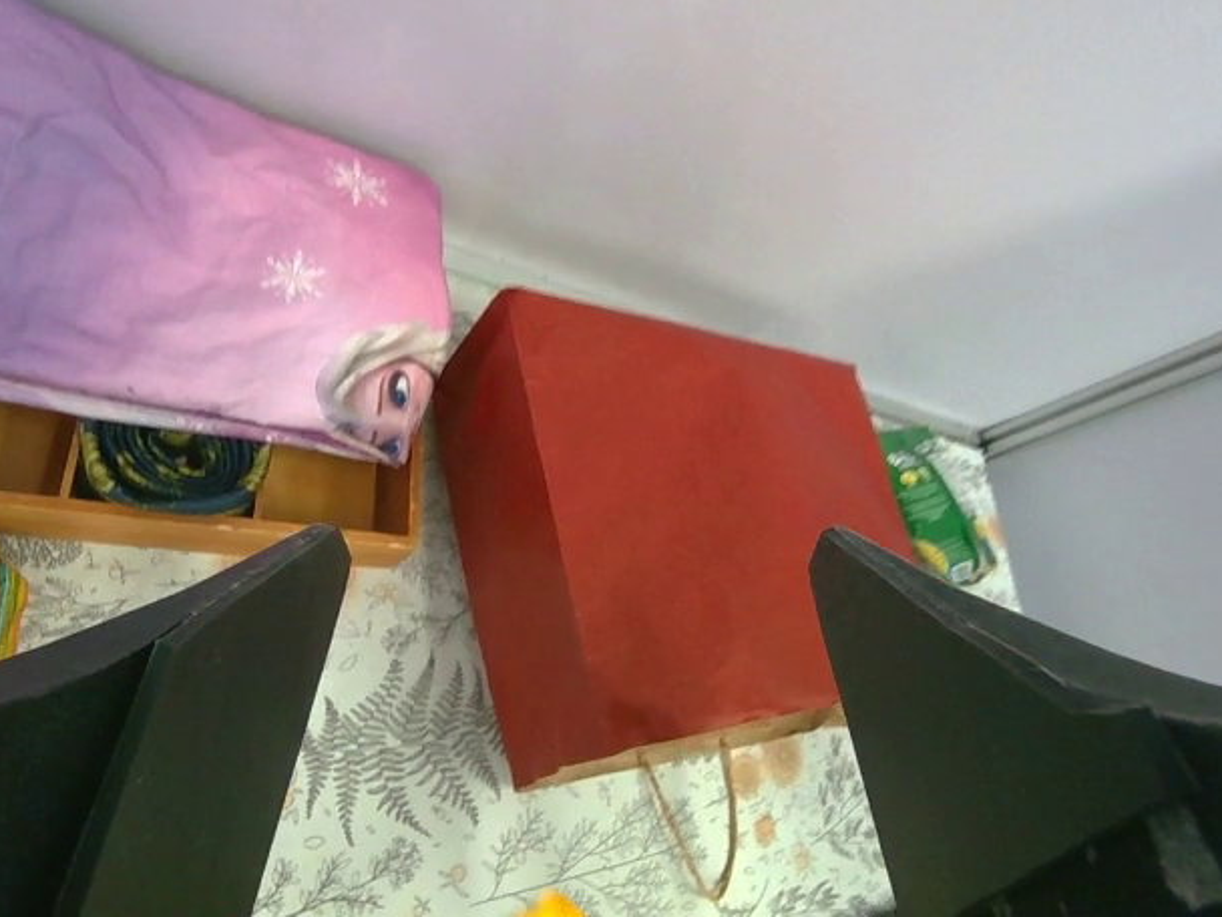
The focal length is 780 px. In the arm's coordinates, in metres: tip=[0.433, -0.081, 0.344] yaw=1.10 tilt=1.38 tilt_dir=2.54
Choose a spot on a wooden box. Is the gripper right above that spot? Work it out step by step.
Wooden box: pixel (326, 489)
Spot straight below the gripper: (234, 727)
Error right in the image ≈ 0.025 m
Error up in the image ≈ 0.137 m
Image right, in the arm's axes = (cos(yaw), sin(yaw)) = (cos(1.10), sin(1.10)) = (0.454, 0.891)
Image up, in the arm's axes = (-sin(yaw), cos(yaw)) = (-0.891, 0.454)
Move = error right × image right + error up × image up = 0.025 × (0.454, 0.891) + 0.137 × (-0.891, 0.454) = (-0.111, 0.084) m
Target = tip + move = (0.433, -0.081) + (-0.111, 0.084) = (0.322, 0.003) m
Distance to move = √((-0.111)² + 0.084²) = 0.139 m
Lined up (within 0.02 m)? 0.139 ≥ 0.02, so no
